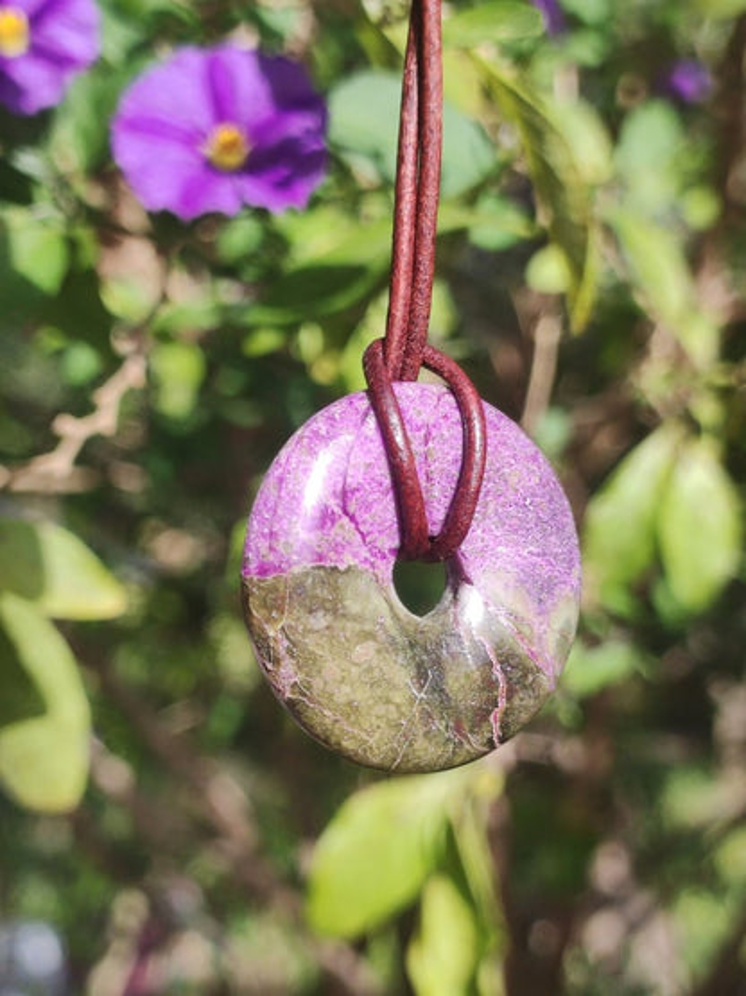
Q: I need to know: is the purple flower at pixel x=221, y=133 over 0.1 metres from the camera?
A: yes
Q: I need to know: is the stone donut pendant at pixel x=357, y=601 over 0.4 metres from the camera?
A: no
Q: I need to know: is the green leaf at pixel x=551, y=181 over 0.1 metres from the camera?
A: yes
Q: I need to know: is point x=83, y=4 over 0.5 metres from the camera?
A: no
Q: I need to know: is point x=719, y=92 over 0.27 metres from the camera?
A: yes
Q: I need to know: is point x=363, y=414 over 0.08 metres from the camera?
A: yes
